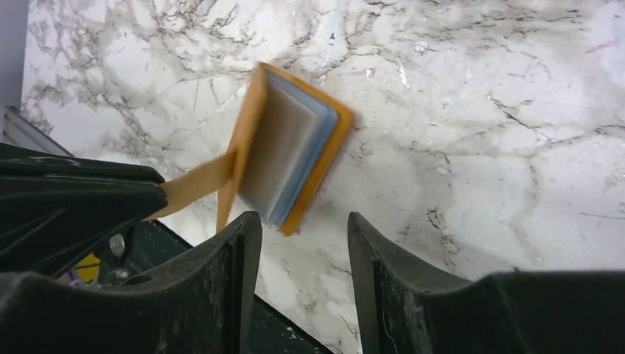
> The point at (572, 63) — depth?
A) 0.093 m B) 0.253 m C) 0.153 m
C) 0.153 m
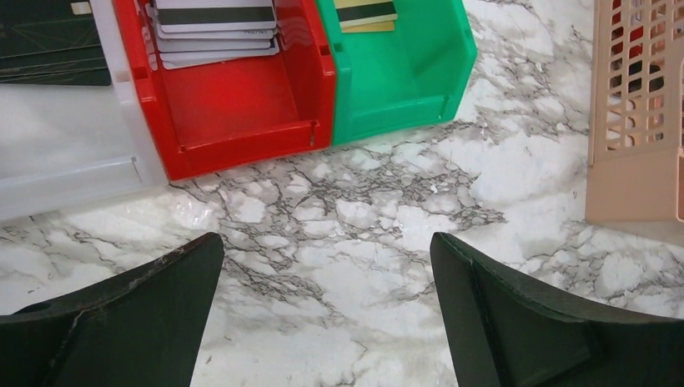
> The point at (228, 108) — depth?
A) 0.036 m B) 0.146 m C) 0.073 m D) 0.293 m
D) 0.293 m
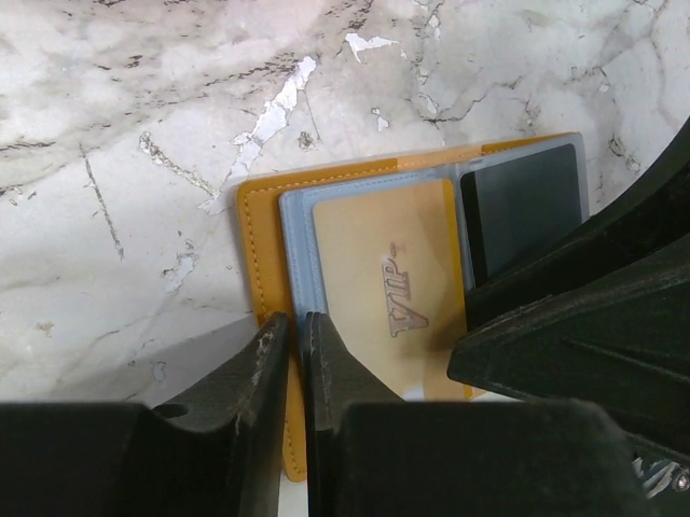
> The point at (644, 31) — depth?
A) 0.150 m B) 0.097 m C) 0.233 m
C) 0.233 m
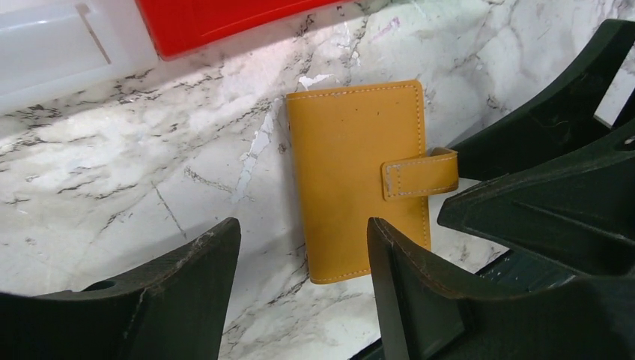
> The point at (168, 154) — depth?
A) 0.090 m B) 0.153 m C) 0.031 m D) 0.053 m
B) 0.153 m
